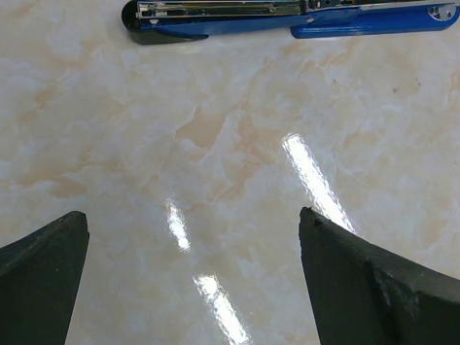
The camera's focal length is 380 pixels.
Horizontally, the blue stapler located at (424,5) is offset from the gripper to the right.
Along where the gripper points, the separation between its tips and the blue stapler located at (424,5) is 22.4 cm.
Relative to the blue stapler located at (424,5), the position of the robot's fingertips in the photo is lower.
